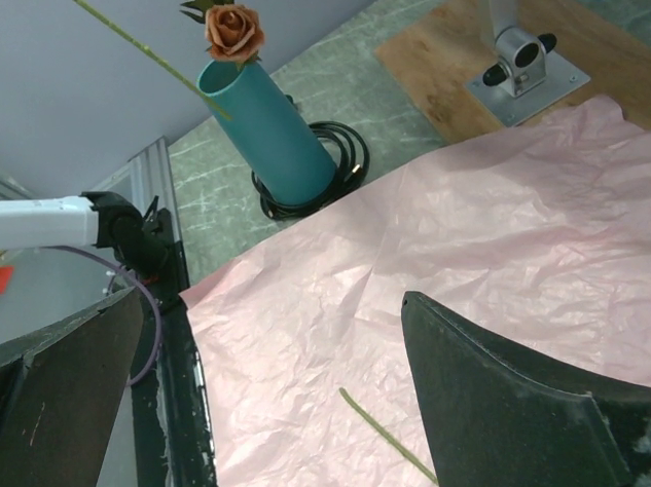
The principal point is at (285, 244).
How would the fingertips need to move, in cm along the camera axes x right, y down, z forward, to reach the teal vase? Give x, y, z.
(-0.2, -13.6, 38.5)
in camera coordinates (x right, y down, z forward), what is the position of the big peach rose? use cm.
(-4.4, -17.8, 37.2)
